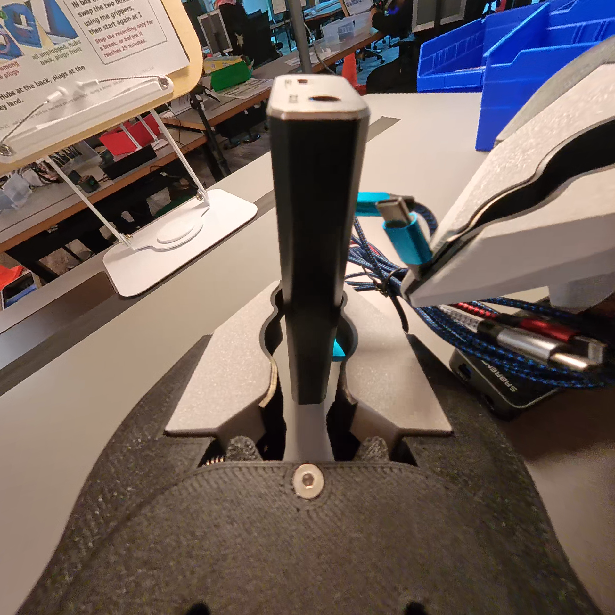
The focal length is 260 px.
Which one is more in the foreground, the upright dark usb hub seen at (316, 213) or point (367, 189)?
The upright dark usb hub seen at (316, 213).
